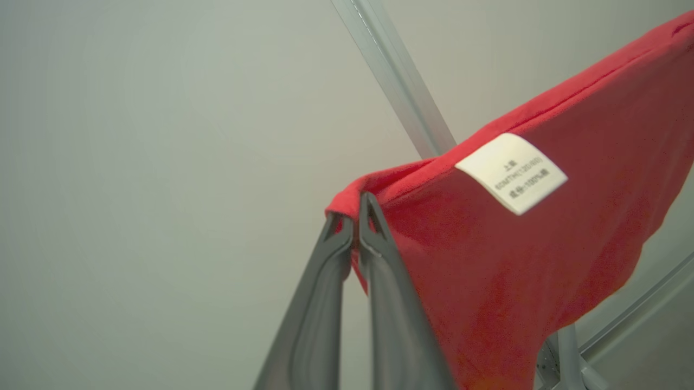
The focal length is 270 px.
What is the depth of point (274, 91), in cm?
34.3
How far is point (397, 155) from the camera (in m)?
0.392
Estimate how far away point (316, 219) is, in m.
0.379
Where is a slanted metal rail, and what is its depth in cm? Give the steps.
Pixel: (398, 82)
Endpoints: (378, 82), (413, 61)
Apparent size = √((413 − 378)² + (82 − 61)²) = 41 px
Physical size ≈ 5.8 cm
Depth = focal length × physical size ÷ apparent size = 270 × 5.8 ÷ 41 = 38.2 cm
